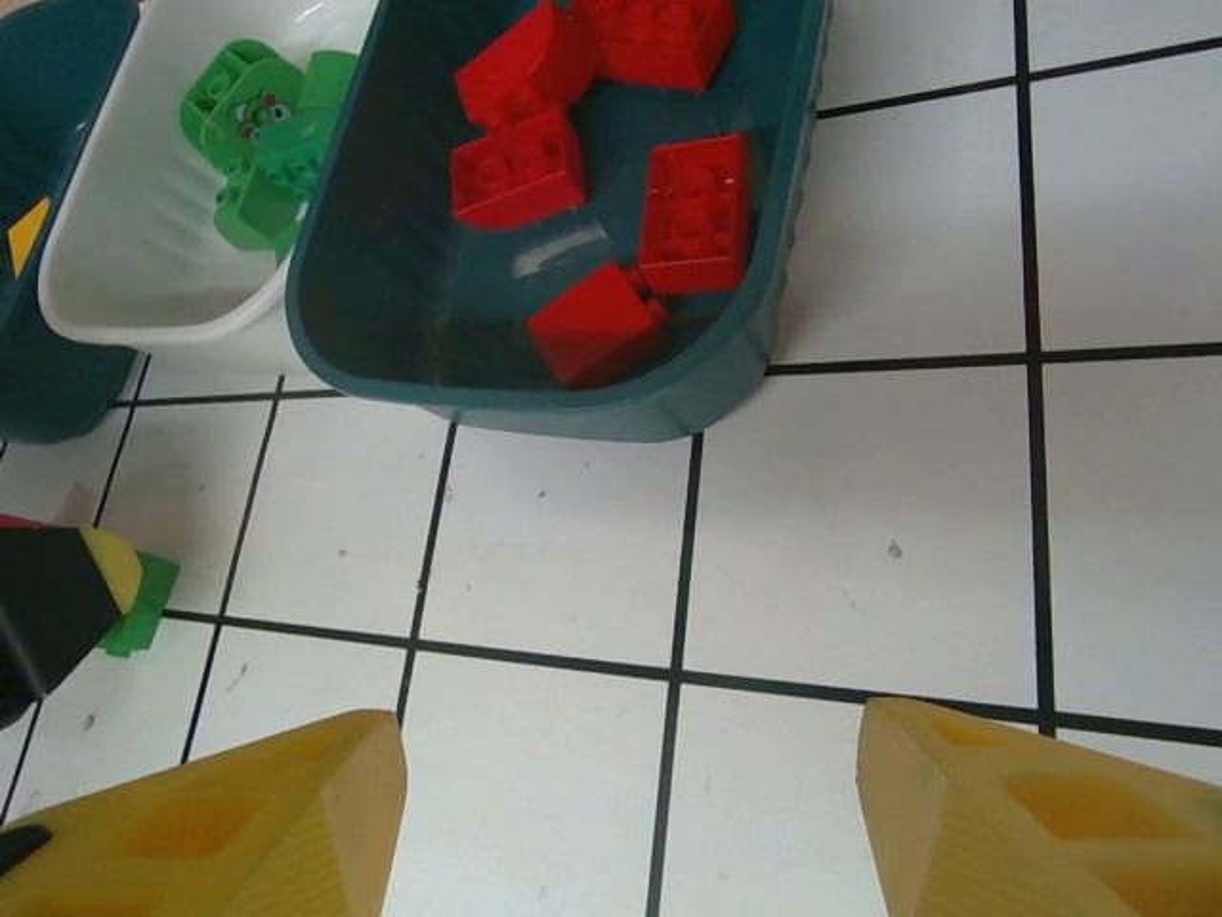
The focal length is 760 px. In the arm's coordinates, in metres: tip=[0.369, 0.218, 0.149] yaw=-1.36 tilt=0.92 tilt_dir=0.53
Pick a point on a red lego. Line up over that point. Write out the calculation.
Red lego: pixel (697, 205)
Going straight down, the gripper lands at: (814, 760)
Error right in the image ≈ -0.013 m
Error up in the image ≈ 0.173 m
Image right, in the arm's axes = (cos(yaw), sin(yaw)) = (cos(-1.36), sin(-1.36)) = (0.209, -0.978)
Image up, in the arm's axes = (-sin(yaw), cos(yaw)) = (0.978, 0.209)
Move = error right × image right + error up × image up = -0.013 × (0.209, -0.978) + 0.173 × (0.978, 0.209) = (0.166, 0.049) m
Goal = tip + move = (0.369, 0.218) + (0.166, 0.049) = (0.535, 0.267) m
Distance to move = √(0.166² + 0.049²) = 0.173 m
Already lined up (within 0.02 m)? 0.173 ≥ 0.02, so no
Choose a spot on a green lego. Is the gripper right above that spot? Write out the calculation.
Green lego: pixel (134, 635)
Going straight down, the gripper lands at: (814, 760)
Error right in the image ≈ -0.274 m
Error up in the image ≈ 0.054 m
Image right, in the arm's axes = (cos(yaw), sin(yaw)) = (cos(-1.36), sin(-1.36)) = (0.209, -0.978)
Image up, in the arm's axes = (-sin(yaw), cos(yaw)) = (0.978, 0.209)
Move = error right × image right + error up × image up = -0.274 × (0.209, -0.978) + 0.054 × (0.978, 0.209) = (-0.004, 0.279) m
Goal = tip + move = (0.369, 0.218) + (-0.004, 0.279) = (0.365, 0.497) m
Distance to move = √((-0.004)² + 0.279²) = 0.279 m
Lined up (within 0.02 m)? 0.279 ≥ 0.02, so no
